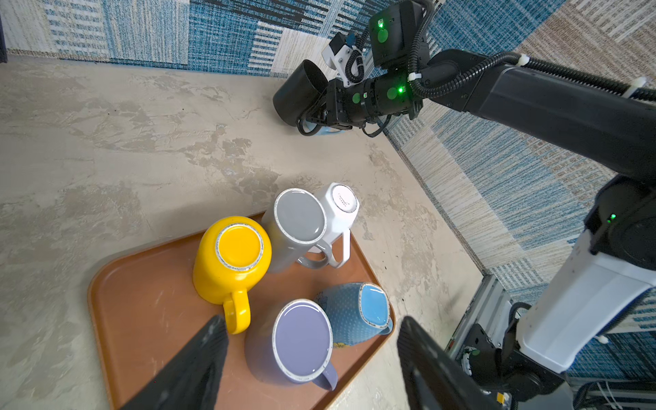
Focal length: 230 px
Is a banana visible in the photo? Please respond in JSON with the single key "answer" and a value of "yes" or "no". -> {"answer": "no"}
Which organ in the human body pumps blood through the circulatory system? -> The heart
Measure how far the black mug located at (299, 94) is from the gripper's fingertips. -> approximately 423 millimetres
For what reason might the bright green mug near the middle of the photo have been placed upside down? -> The upside-down mug near the middle is yellow rather than bright green, and the photo does not show why it was placed that way.
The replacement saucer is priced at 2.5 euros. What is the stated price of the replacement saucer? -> 2.5 euros
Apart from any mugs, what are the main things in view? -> Tray, table, robot arm, patterned rug, gripper fingers
